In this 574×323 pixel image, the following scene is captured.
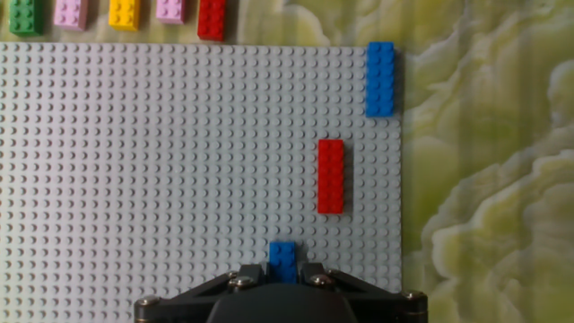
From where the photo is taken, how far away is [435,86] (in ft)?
0.893

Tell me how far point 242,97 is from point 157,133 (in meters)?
0.061

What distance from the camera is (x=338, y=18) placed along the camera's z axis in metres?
0.274

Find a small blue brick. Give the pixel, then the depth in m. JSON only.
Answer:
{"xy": [282, 260], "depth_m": 0.253}

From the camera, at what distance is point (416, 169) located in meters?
0.270

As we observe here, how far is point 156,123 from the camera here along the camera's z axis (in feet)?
0.878

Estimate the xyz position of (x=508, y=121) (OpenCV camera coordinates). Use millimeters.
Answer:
(146, -24, 272)

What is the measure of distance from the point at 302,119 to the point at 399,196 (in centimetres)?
8.1

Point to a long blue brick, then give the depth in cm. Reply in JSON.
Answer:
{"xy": [379, 80], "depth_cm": 26.0}

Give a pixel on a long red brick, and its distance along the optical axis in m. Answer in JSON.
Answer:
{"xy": [331, 176], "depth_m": 0.257}

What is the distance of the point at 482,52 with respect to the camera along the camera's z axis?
27.4 cm

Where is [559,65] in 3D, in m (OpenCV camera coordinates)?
(0.182, -0.062, 0.274)

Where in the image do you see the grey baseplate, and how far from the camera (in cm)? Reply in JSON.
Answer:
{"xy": [161, 170], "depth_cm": 26.8}

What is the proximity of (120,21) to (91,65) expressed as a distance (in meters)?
0.036

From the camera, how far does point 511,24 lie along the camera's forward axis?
0.275 m

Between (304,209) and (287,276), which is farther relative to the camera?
(304,209)

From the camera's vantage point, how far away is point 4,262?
0.261 metres

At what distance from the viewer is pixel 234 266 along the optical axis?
264 millimetres

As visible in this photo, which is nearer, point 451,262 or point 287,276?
point 287,276

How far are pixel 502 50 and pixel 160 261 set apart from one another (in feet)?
0.874
